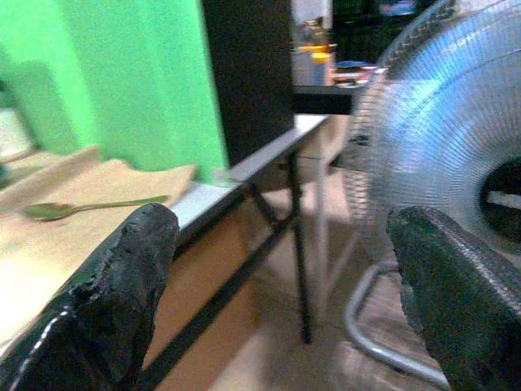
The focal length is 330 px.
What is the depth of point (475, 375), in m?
0.065
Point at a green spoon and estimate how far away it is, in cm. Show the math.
Position in the image: (80, 206)
Opposite edges: (24, 214), (164, 202)
Size in pixels = sqrt((164 - 24)^2 + (214 - 202)^2) = 141 px
Actual size ≈ 18.7 cm
Distance from the camera = focal length * actual size / size in pixels = 330 * 18.7 / 141 = 43.8 cm
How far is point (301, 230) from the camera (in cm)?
76.4
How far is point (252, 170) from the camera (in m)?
0.473
